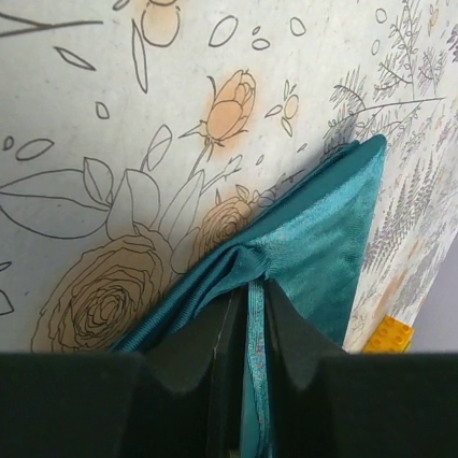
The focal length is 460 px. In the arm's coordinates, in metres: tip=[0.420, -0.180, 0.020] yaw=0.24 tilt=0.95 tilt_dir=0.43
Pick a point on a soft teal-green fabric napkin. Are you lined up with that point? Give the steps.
Soft teal-green fabric napkin: pixel (301, 243)
Spot straight below the gripper: (231, 271)
Error right in the picture ≈ 0.028 m
Error up in the picture ≈ -0.003 m
Picture right, in the arm's axes = (cos(yaw), sin(yaw)) = (cos(0.24), sin(0.24)) = (0.971, 0.238)
Picture up, in the arm's axes = (-sin(yaw), cos(yaw)) = (-0.238, 0.971)
Move = error right × picture right + error up × picture up = 0.028 × (0.971, 0.238) + (-0.003) × (-0.238, 0.971) = (0.028, 0.004) m
Target = tip + move = (0.420, -0.180) + (0.028, 0.004) = (0.448, -0.176) m
Length of the move = √(0.028² + 0.004²) = 0.028 m
Lined up (within 0.02 m)? 0.028 ≥ 0.02, so no
